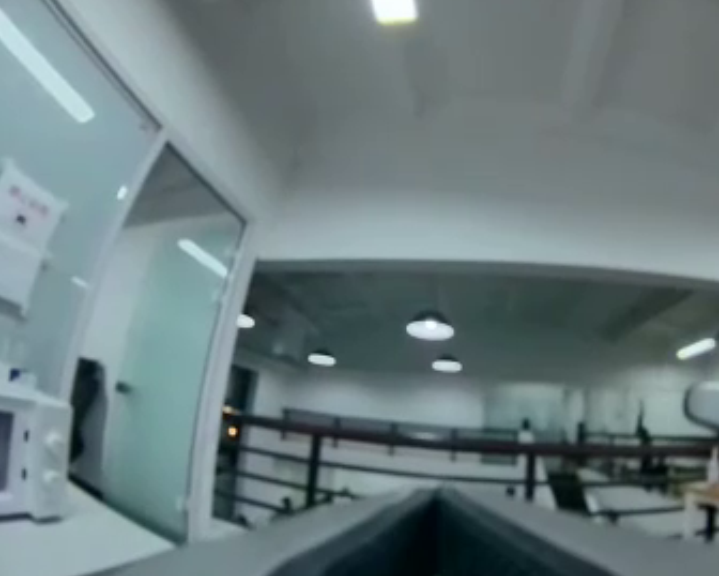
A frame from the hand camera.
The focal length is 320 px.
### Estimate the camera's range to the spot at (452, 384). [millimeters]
6257 mm

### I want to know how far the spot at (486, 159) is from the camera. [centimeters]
230.7 cm

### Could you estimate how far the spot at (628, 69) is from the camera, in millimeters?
1768 mm

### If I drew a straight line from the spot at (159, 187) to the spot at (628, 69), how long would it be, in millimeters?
3371 mm

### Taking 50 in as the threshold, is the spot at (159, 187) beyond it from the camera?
Yes

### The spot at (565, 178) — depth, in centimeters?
205.9 cm

